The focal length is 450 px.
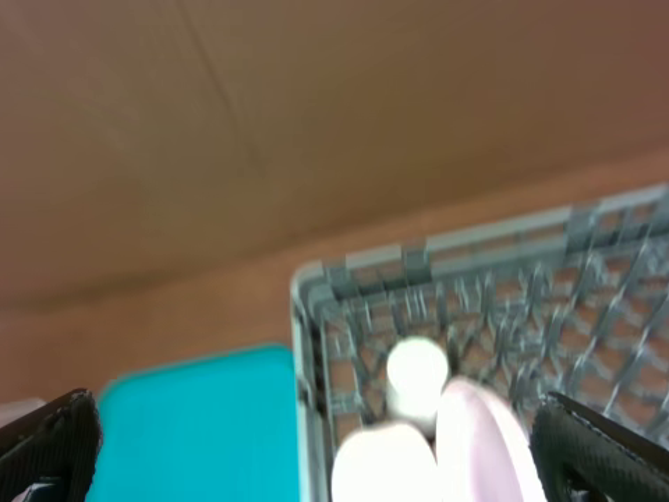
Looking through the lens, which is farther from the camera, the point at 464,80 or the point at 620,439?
the point at 464,80

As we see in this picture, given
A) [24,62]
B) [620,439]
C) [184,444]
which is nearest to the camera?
[620,439]

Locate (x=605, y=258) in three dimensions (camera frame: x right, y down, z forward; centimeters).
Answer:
(31.3, 0.9, 53.5)

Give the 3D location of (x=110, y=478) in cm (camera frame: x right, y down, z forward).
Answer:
(-28.3, 28.8, 55.5)

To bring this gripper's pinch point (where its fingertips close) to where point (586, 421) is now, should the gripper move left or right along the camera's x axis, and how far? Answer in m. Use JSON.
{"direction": "right", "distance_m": 0.048}

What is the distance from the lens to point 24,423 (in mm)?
73

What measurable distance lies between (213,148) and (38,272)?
1.283ft

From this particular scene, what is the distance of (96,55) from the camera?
17.15 inches

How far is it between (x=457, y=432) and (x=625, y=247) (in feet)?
0.999

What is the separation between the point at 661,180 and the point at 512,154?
0.631ft

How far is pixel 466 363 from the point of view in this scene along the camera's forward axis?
20.64 inches

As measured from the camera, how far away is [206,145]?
0.542 meters

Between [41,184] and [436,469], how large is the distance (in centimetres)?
56.0

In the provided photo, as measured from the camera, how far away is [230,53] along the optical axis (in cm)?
45.3

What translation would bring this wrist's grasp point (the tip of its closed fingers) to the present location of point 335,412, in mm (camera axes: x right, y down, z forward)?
(5, 152, 430)

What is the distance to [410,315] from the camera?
0.568 metres

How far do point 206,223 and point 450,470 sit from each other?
447mm

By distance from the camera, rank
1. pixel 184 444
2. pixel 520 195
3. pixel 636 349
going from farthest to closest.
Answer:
1. pixel 520 195
2. pixel 184 444
3. pixel 636 349

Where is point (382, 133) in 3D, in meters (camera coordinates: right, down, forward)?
(0.059, -0.146, 0.561)

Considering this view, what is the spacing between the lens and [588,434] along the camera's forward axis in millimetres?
78

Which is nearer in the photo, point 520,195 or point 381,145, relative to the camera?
point 381,145

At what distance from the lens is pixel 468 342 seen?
53.6 cm

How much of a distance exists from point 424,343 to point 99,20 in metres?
0.433

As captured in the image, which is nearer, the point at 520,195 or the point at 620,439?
the point at 620,439

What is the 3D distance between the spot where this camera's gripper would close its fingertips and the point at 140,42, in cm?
45.3

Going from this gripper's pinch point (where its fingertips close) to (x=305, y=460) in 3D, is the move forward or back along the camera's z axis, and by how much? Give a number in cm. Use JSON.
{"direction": "forward", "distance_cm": 32.3}

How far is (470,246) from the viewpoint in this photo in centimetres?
52.8
